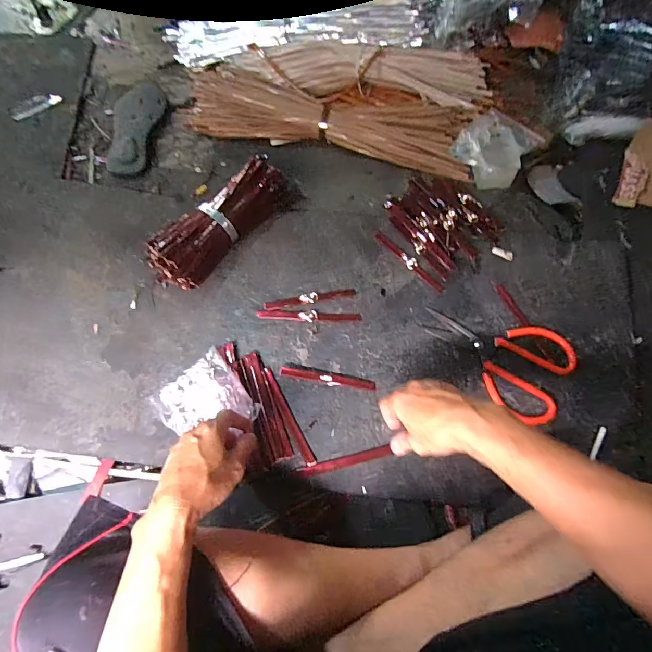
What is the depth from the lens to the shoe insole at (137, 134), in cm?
77.9
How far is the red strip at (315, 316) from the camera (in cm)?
61.8
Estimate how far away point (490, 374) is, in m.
0.572
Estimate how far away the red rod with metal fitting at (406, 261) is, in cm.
64.6
